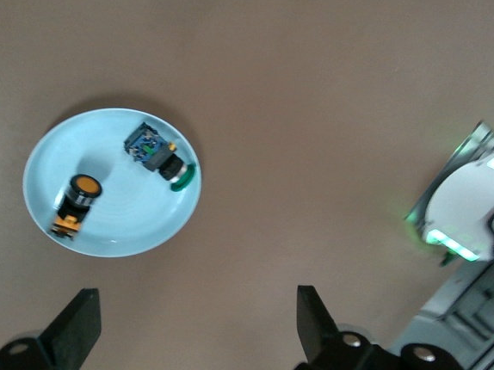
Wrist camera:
pointing line of jaws within 2 inches of the light blue plate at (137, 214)
Return a boolean.
=> False
what's the forward distance to the light blue plate from the fingertips along the gripper's pointing direction
A rough figure will do.
=> The light blue plate is 10 inches ahead.
